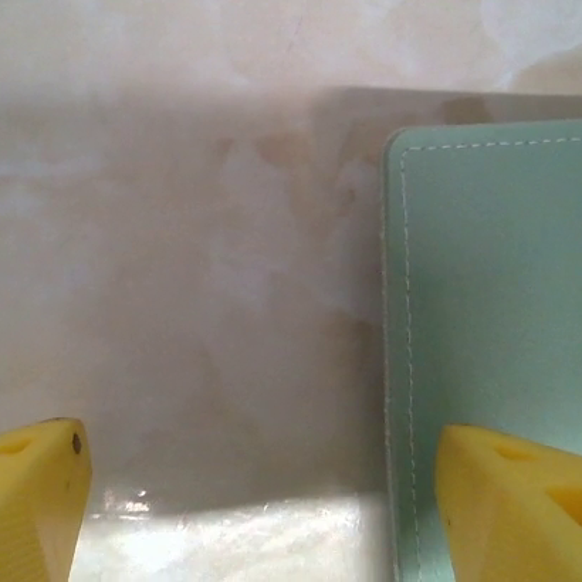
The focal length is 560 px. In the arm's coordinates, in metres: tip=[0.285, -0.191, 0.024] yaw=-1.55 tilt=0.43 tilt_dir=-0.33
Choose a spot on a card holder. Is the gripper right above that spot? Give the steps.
Card holder: at (524, 313)
Going straight down, the gripper lands at: (252, 420)
Error right in the picture ~ 0.050 m
Error up in the picture ~ 0.022 m
Picture right, in the arm's axes = (cos(yaw), sin(yaw)) = (cos(-1.55), sin(-1.55)) = (0.021, -1.000)
Picture up, in the arm's axes = (-sin(yaw), cos(yaw)) = (1.000, 0.021)
Move = error right * picture right + error up * picture up = 0.050 * (0.021, -1.000) + 0.022 * (1.000, 0.021) = (0.023, -0.050) m
Goal = tip + move = (0.285, -0.191) + (0.023, -0.050) = (0.308, -0.241) m
Distance to move = sqrt(0.023**2 + (-0.050)**2) = 0.055 m
Lined up (within 0.02 m)? 0.055 >= 0.02, so no
